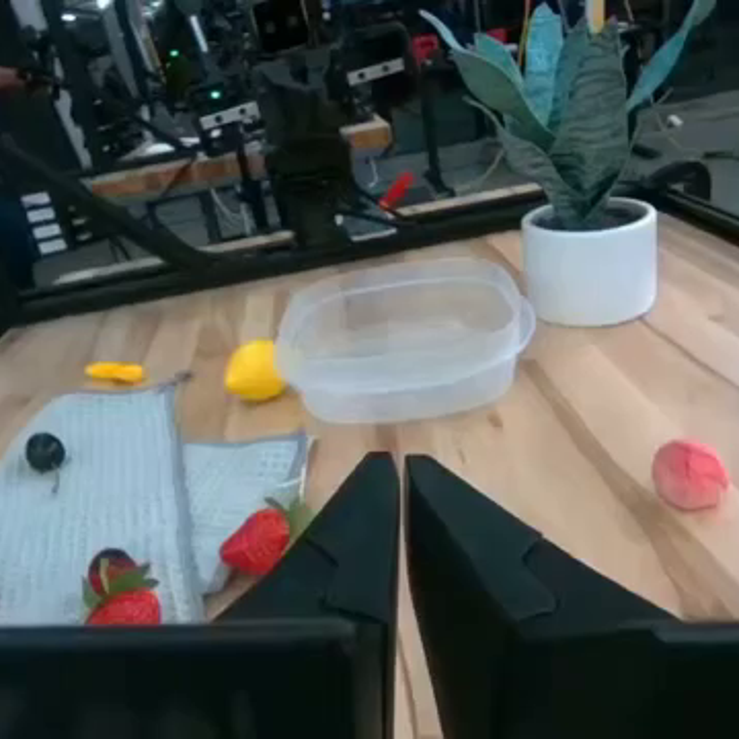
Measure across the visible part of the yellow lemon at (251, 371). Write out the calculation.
Real span ≈ 4.0 cm
Edge pixels: (244, 345), (259, 401)
Span in the image = √((259 − 244)² + (401 − 345)²) = 58 px
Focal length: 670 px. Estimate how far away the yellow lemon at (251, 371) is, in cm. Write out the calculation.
Distance from the camera = focal length × real span ÷ span in the image = 670 × 4.0 ÷ 58 = 46.2 cm
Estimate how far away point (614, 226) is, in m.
0.491
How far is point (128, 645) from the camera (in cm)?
3.4
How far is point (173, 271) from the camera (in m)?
0.753
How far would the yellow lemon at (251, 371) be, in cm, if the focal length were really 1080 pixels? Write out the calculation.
Distance from the camera = focal length × real span ÷ span in the image = 1080 × 4.0 ÷ 58 = 74.5 cm
